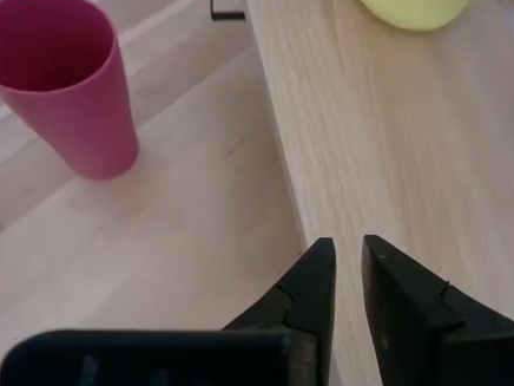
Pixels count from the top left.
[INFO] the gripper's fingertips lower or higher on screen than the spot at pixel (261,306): higher
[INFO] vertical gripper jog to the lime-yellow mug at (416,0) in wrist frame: 8.4 cm up
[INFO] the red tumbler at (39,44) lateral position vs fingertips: 18.7 cm to the left
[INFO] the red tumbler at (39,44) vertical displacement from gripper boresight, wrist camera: 5.9 cm up
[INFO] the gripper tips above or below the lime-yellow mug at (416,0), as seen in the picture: below
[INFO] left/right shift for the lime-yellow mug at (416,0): 5.8 cm to the right
